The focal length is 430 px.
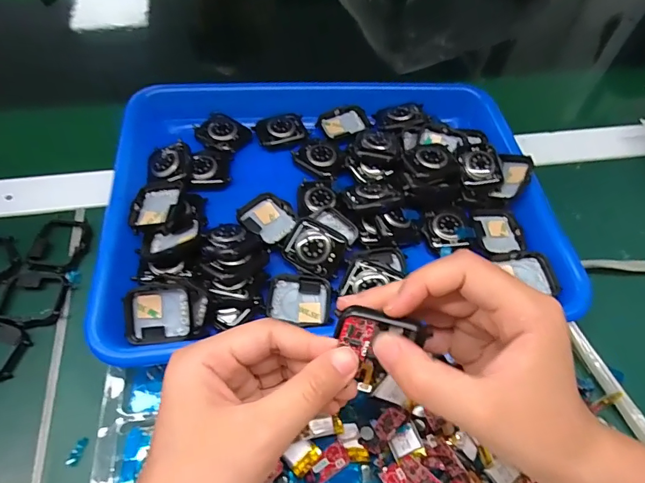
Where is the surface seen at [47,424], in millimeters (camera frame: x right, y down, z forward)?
(-173, 115, 269)

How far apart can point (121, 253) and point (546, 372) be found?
263 mm

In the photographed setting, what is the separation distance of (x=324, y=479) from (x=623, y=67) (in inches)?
38.56

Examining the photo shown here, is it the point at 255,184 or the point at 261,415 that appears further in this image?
the point at 255,184

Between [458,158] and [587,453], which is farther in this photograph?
[458,158]

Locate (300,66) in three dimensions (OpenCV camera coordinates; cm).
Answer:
(-5.3, -42.4, 104.0)

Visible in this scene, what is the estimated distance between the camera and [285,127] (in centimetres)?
37.6

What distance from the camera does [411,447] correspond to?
0.26m

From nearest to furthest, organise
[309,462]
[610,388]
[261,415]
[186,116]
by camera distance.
[261,415] → [309,462] → [610,388] → [186,116]

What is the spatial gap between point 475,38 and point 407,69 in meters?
0.14

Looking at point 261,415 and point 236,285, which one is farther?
point 236,285

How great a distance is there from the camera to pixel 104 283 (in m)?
0.28

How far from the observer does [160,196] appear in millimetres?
327

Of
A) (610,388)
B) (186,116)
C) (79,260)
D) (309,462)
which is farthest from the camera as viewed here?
(186,116)

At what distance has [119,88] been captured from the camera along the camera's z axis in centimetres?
154.1

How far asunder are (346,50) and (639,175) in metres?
0.80

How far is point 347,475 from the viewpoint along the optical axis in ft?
0.84

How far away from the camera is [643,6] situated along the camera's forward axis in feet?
2.53

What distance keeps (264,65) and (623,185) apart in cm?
82.7

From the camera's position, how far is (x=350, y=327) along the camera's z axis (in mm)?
203

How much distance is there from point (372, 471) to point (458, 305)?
12.1 cm

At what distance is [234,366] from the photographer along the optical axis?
195mm

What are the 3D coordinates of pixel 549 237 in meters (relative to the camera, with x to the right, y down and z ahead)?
(0.167, -0.003, 0.316)
